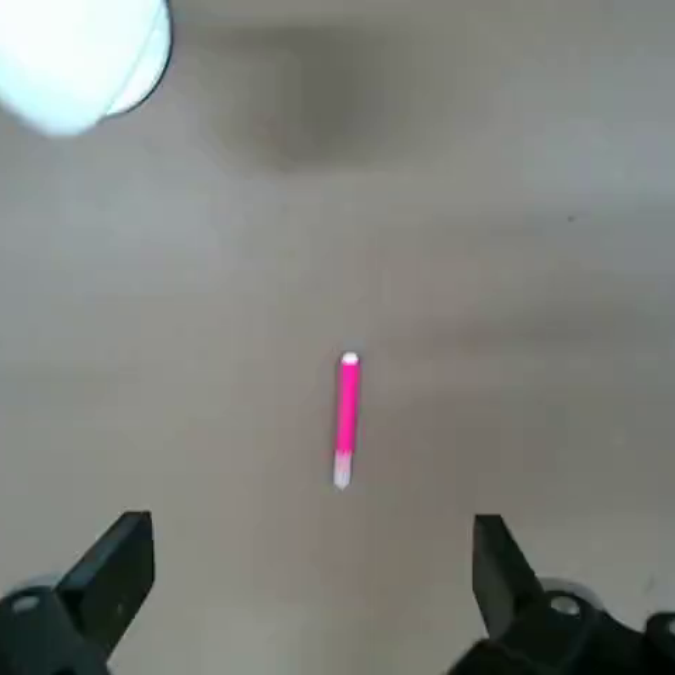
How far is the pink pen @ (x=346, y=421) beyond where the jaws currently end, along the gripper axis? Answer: About 358 millimeters.
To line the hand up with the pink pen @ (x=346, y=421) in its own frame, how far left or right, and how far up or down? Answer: 3 millimeters right, then 67 millimeters down.
